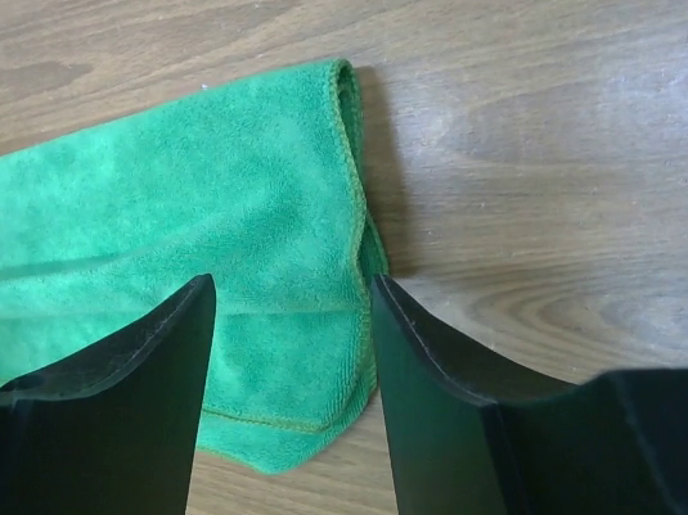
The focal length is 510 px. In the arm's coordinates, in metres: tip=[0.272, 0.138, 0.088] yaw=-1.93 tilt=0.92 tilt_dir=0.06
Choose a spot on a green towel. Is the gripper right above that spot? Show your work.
Green towel: pixel (229, 183)
Going straight down, the gripper lands at: (362, 263)
Error right in the picture ≈ -0.065 m
Error up in the picture ≈ 0.032 m
Picture right, in the arm's axes = (cos(yaw), sin(yaw)) = (cos(-1.93), sin(-1.93)) = (-0.352, -0.936)
Picture up, in the arm's axes = (-sin(yaw), cos(yaw)) = (0.936, -0.352)
Move = error right * picture right + error up * picture up = -0.065 * (-0.352, -0.936) + 0.032 * (0.936, -0.352) = (0.053, 0.050) m
New position = tip + move = (0.272, 0.138) + (0.053, 0.050) = (0.325, 0.188) m
Length of the move = sqrt(0.053^2 + 0.050^2) = 0.073 m
Lined up (within 0.02 m)? 0.073 >= 0.02, so no
